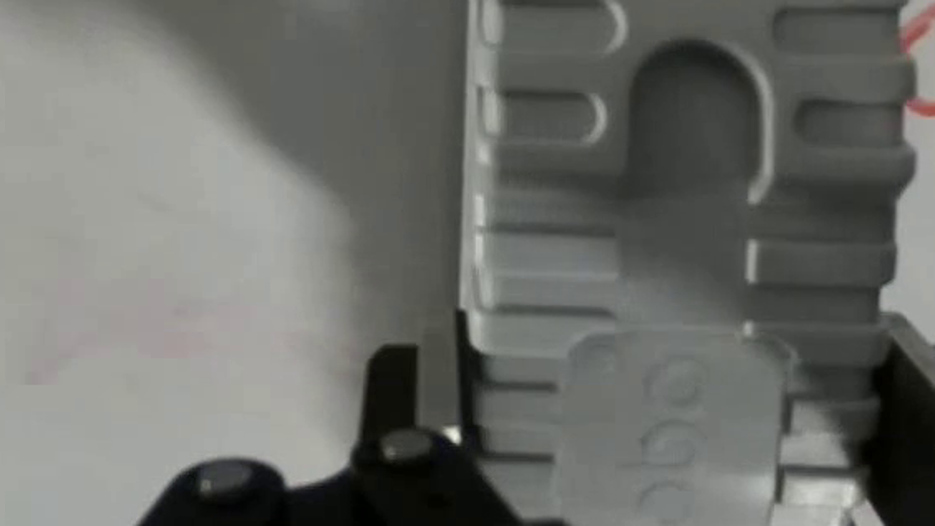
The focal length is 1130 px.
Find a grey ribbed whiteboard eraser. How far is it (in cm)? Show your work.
Position in the image: (688, 158)
Edges: (461, 272), (882, 286)
Size in the image = sqrt((882 - 461)^2 + (286 - 272)^2) = 421 px
Physical size: about 5.4 cm
Distance = focal length * physical size / size in the image = 1130 * 5.4 / 421 = 14.5 cm
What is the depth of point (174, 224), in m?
0.204
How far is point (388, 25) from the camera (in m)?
0.192
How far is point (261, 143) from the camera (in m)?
0.199
